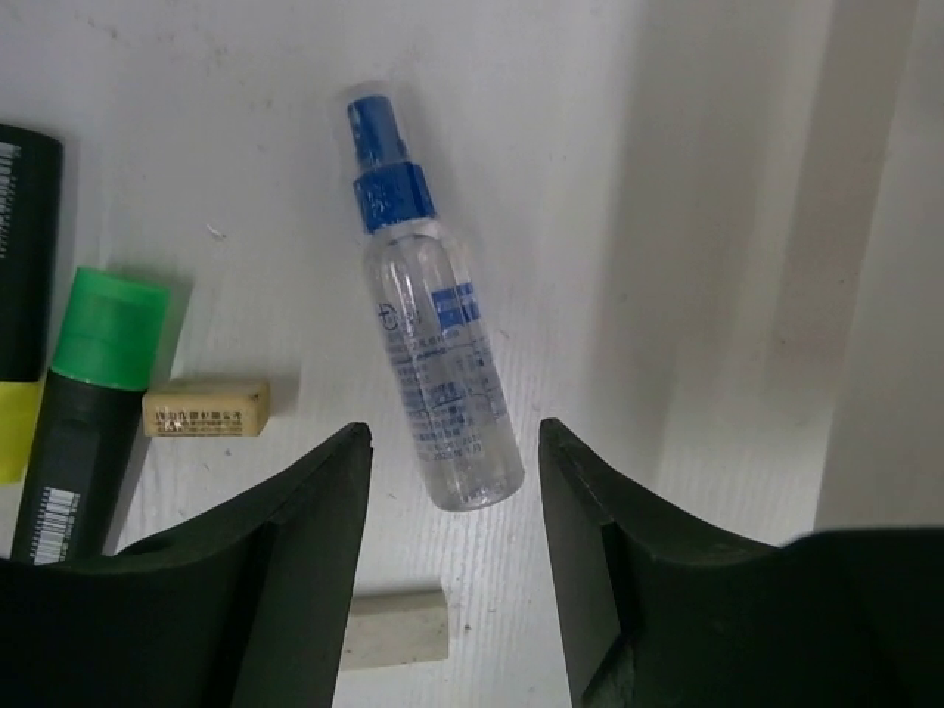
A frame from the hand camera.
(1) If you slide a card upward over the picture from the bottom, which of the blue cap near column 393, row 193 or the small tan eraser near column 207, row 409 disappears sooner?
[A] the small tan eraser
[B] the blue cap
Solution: [A]
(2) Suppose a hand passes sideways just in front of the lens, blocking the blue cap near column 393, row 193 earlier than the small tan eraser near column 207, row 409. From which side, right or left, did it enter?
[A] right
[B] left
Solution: [A]
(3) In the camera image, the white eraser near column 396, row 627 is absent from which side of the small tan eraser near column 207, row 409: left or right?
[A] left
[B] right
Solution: [A]
